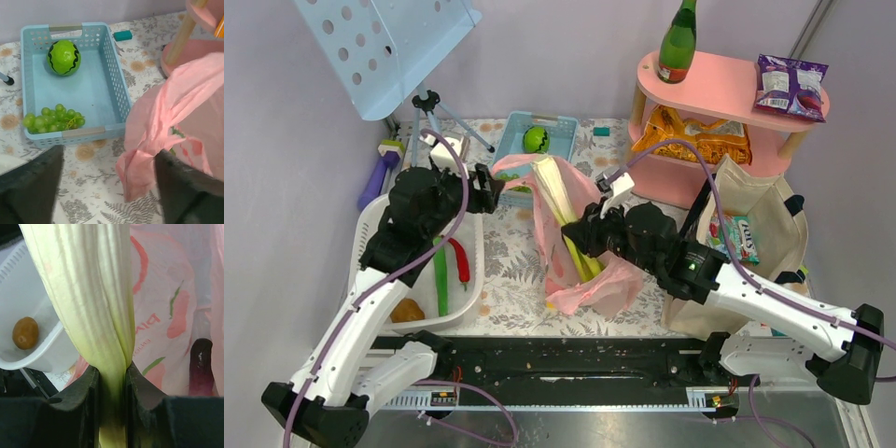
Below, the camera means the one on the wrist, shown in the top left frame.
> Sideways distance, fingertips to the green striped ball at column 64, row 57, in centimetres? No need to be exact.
Estimate: 10 cm left.
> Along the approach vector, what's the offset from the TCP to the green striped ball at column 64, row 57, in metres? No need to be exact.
It's 0.35 m.
